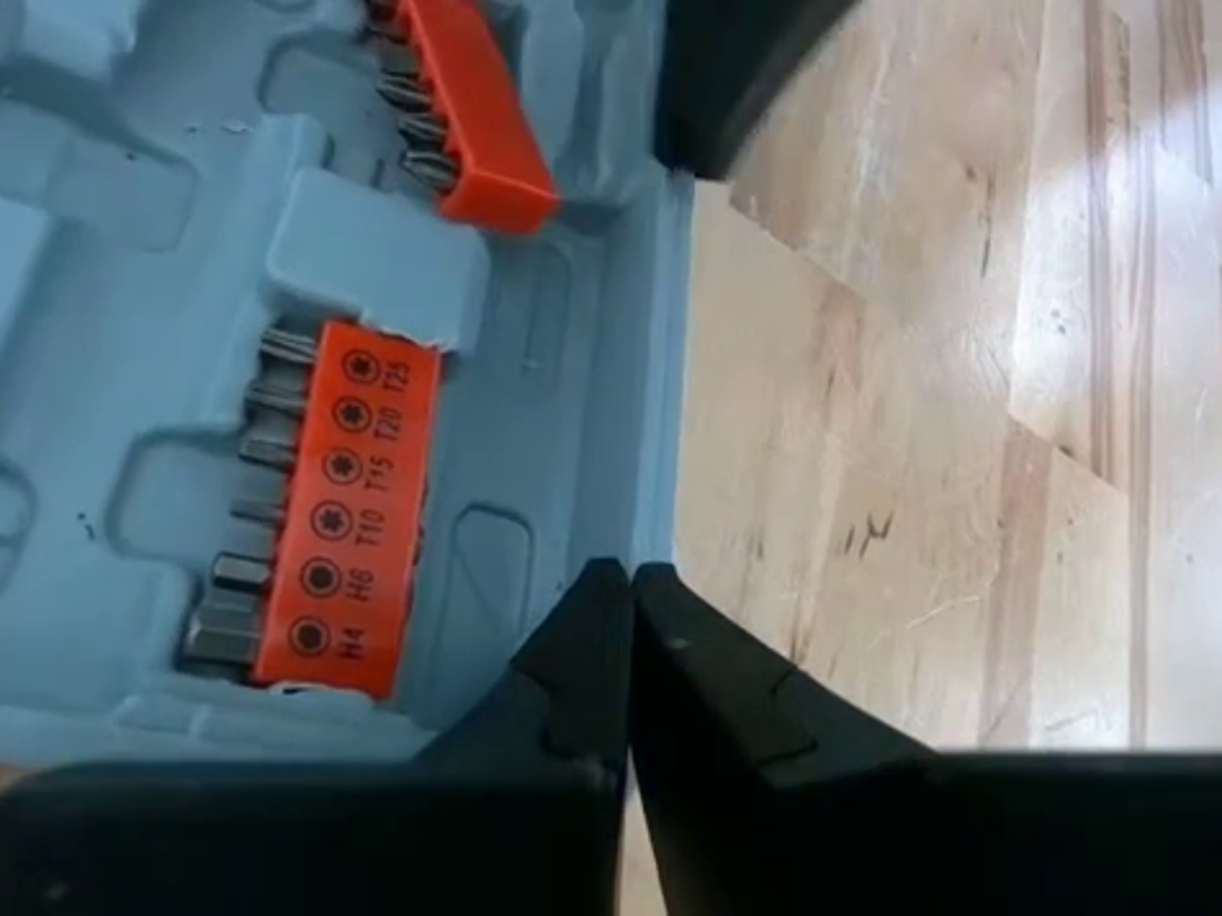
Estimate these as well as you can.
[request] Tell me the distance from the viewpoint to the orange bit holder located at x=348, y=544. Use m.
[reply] 0.107 m
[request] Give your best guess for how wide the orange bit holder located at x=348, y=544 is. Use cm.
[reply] 1.7 cm
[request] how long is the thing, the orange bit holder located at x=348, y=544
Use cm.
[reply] 4.7 cm
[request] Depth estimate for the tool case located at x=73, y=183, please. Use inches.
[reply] 4.5 in
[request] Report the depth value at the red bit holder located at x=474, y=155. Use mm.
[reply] 124 mm
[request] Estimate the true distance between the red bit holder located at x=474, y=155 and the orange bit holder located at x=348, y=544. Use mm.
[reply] 61 mm
